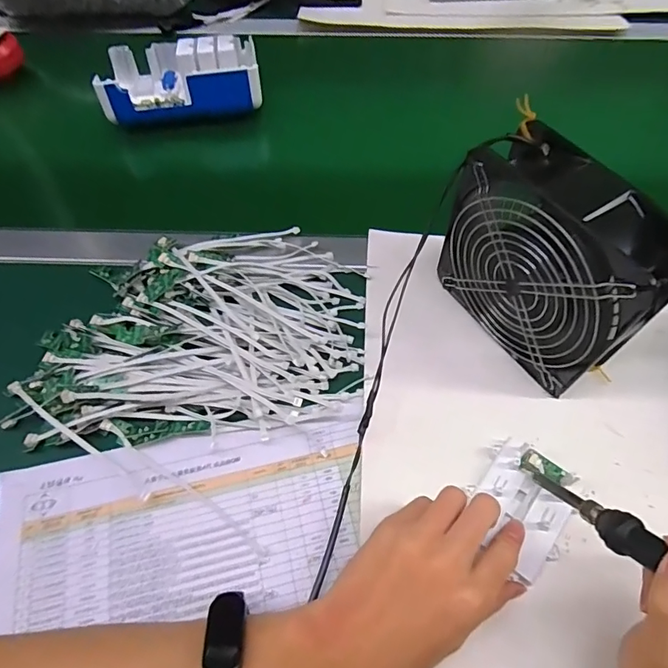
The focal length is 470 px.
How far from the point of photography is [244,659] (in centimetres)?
24.3

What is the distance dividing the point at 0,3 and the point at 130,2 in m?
0.173

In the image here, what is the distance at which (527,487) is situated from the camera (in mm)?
326

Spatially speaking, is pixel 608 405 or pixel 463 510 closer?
pixel 463 510

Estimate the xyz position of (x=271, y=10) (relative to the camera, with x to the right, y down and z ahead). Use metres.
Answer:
(-0.091, -0.469, 0.687)

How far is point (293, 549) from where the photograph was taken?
31.5cm

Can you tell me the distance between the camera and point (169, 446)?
1.163ft

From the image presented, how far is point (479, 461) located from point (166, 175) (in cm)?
49.0

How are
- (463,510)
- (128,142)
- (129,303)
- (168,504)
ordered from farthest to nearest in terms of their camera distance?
1. (128,142)
2. (129,303)
3. (168,504)
4. (463,510)

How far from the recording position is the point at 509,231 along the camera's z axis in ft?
1.052

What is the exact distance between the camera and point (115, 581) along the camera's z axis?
306 mm

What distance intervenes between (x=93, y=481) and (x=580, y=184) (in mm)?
387

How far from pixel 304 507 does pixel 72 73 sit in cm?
67.7

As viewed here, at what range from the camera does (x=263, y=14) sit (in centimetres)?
68.8

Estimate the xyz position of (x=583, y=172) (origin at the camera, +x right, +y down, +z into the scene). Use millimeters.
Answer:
(155, -100, 291)

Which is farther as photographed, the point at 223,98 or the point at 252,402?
the point at 223,98

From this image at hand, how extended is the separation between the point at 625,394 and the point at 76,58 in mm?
770

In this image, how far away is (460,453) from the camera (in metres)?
0.346

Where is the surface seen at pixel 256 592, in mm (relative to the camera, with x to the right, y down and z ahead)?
(-50, 169, 301)

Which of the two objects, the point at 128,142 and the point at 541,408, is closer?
the point at 541,408

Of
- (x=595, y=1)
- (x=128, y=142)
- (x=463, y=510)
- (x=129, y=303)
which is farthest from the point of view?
(x=595, y=1)

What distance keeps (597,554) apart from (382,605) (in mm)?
164

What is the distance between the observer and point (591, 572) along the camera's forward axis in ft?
1.013
